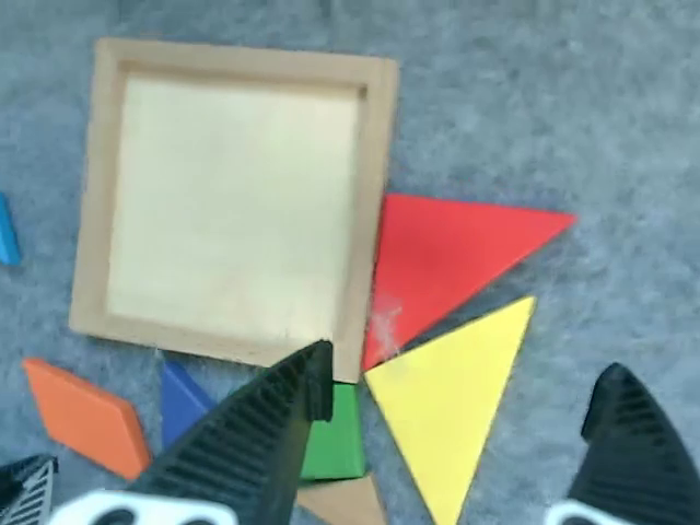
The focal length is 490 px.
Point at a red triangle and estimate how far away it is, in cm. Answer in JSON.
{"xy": [448, 257], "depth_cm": 17.9}
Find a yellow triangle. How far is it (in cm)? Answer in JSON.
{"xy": [448, 406], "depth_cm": 18.0}
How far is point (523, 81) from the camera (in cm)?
18.2
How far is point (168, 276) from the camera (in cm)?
20.2
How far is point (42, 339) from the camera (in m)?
0.214
